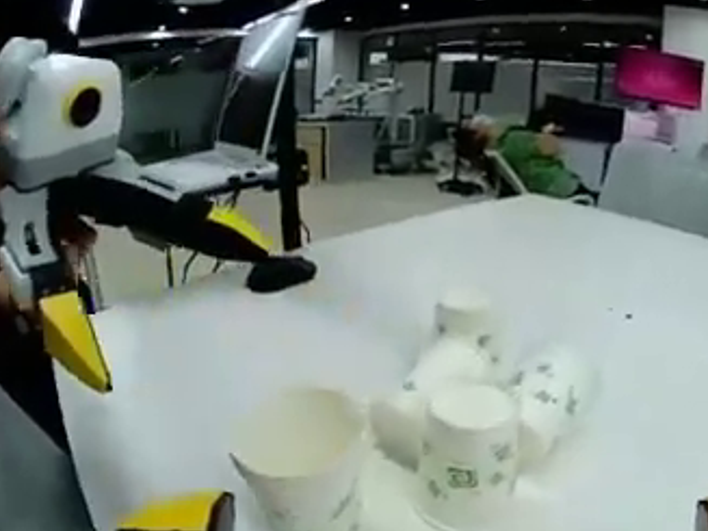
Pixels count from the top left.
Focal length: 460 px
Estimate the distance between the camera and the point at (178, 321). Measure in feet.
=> Looks like 1.8 ft.
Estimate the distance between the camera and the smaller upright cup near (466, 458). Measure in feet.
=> Looks like 0.8 ft.
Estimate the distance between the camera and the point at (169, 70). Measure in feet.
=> Looks like 17.7 ft.
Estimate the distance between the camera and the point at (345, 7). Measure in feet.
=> Looks like 17.2 ft.
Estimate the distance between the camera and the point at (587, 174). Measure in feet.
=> Looks like 13.0 ft.
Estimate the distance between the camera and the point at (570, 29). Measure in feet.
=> Looks like 14.1 ft.
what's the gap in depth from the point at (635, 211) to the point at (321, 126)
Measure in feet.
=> Estimated 12.7 ft.
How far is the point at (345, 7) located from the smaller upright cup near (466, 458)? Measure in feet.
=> Around 19.8 ft, point to point.
